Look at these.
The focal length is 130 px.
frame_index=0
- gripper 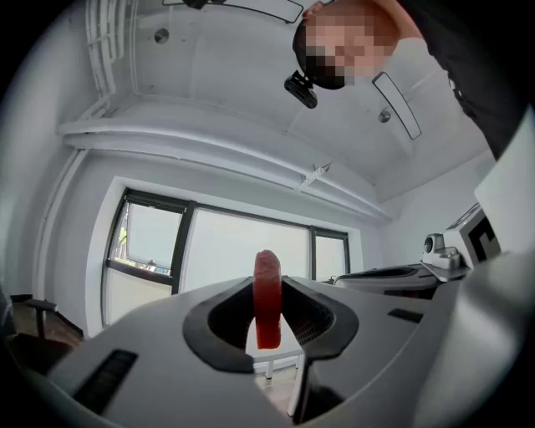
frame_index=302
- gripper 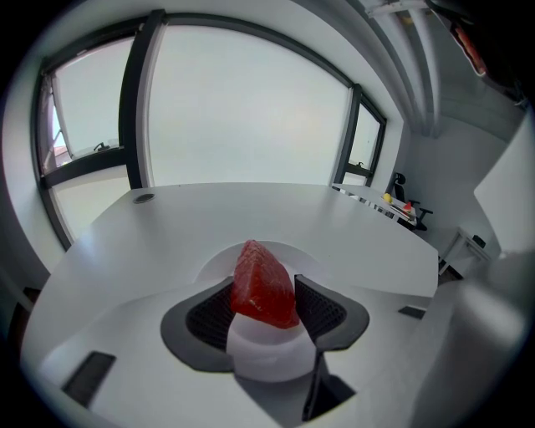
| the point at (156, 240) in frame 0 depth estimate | 1.12 meters. |
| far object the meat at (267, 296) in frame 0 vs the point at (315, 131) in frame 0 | The point at (315, 131) in frame 0. |
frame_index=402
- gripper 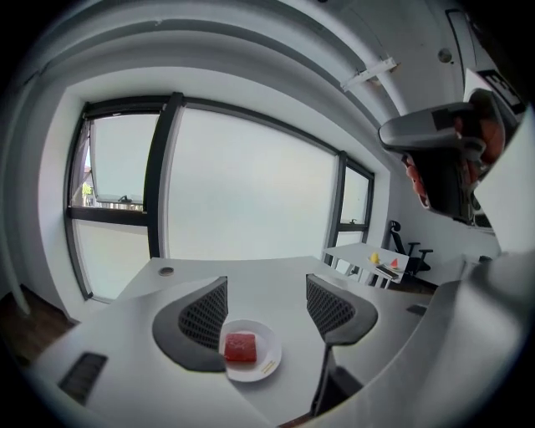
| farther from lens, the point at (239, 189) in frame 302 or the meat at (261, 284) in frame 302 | The point at (239, 189) in frame 302. |
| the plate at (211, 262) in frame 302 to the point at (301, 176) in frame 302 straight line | 1.04 meters. |
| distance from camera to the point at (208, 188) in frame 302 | 0.39 meters. |
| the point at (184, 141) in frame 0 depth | 0.82 meters. |
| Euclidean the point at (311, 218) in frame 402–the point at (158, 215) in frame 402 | 1.25 meters. |
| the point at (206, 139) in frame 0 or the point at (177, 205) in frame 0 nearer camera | The point at (206, 139) in frame 0. |
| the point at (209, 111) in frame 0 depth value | 1.28 meters. |
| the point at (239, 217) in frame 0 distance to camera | 1.50 meters. |
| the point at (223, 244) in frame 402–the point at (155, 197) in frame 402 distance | 0.56 meters. |
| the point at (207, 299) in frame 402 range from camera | 0.06 meters. |
